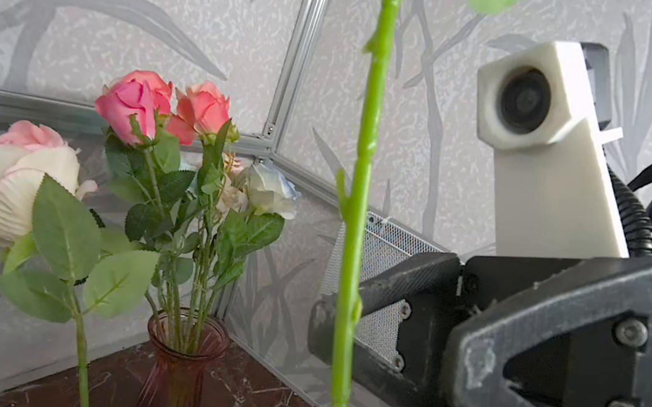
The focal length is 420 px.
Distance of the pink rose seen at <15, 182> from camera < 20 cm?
No.
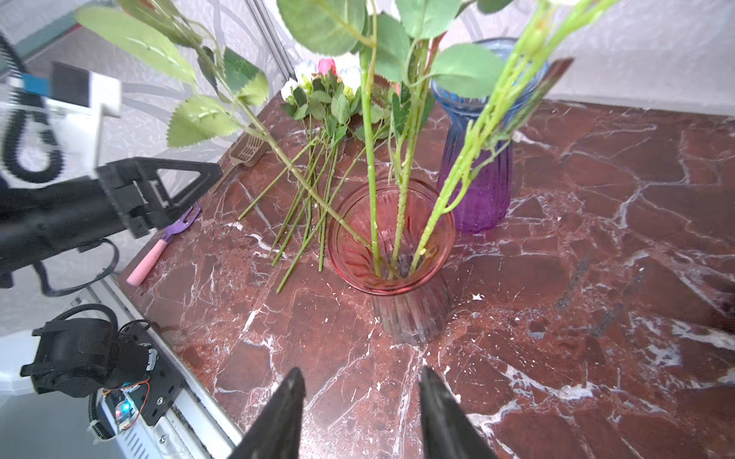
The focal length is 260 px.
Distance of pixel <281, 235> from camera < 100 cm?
Yes.
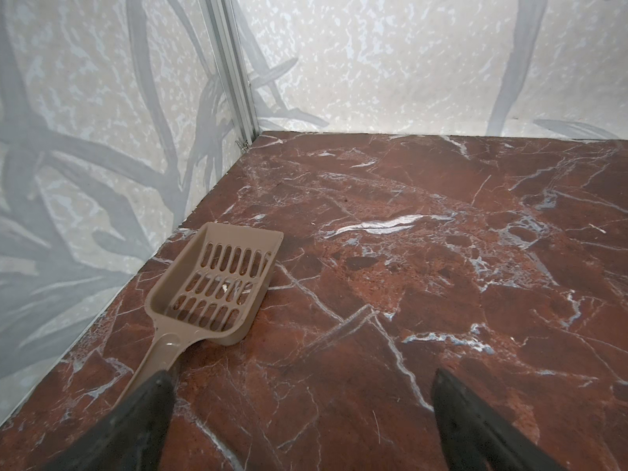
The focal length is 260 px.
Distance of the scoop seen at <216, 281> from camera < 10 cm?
No.
